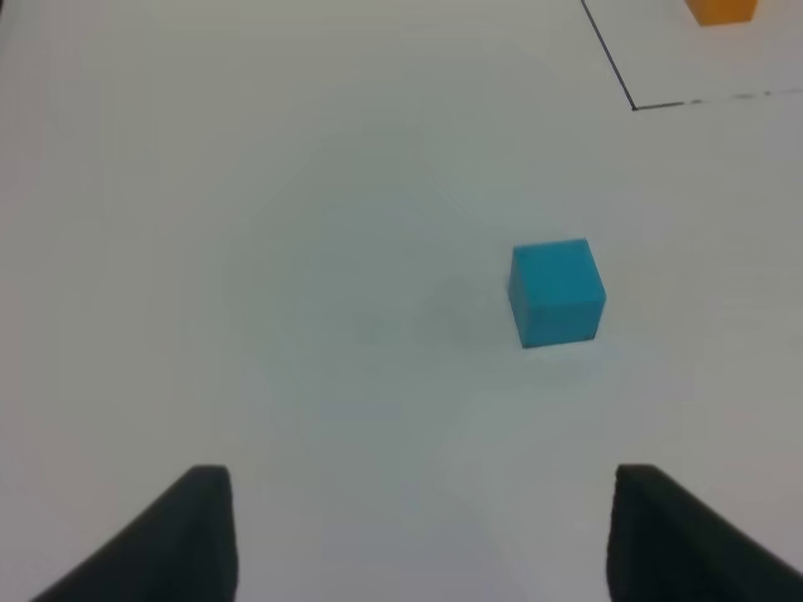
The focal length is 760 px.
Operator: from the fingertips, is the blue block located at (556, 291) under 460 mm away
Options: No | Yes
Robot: Yes
